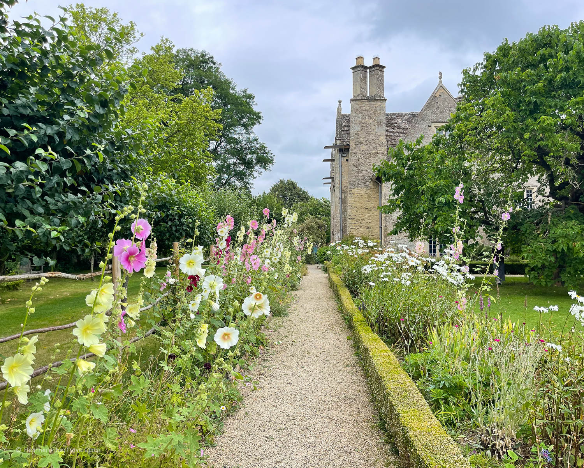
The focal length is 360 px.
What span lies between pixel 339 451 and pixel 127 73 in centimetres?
408

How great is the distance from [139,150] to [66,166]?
4.15ft

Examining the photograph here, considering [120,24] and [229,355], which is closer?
[229,355]

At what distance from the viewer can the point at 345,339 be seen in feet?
17.9

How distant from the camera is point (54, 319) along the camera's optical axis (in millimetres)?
7539

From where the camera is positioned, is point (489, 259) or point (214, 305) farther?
point (489, 259)

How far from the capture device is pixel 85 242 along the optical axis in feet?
13.8

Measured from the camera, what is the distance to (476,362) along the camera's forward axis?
293 centimetres

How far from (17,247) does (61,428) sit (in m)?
3.16

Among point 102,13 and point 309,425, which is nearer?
point 309,425

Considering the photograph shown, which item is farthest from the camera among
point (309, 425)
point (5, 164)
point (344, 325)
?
point (344, 325)

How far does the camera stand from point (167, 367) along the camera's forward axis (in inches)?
76.6

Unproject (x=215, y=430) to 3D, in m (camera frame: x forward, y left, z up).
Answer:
(2.79, 0.59, -1.52)

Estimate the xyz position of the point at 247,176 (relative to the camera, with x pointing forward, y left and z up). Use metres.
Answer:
(29.20, 3.66, 4.70)

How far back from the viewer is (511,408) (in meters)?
2.37

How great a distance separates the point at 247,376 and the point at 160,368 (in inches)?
35.1

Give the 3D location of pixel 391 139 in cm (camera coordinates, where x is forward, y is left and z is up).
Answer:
(2009, -557, 528)

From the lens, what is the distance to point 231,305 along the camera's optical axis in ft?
10.6

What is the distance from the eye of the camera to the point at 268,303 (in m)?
2.01

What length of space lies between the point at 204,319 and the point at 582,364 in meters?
2.66

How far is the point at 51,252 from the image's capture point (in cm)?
1378

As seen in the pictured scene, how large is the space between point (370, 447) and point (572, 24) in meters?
12.6

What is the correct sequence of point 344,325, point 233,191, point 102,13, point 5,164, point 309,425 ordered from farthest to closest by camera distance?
point 233,191 > point 102,13 > point 344,325 > point 309,425 > point 5,164
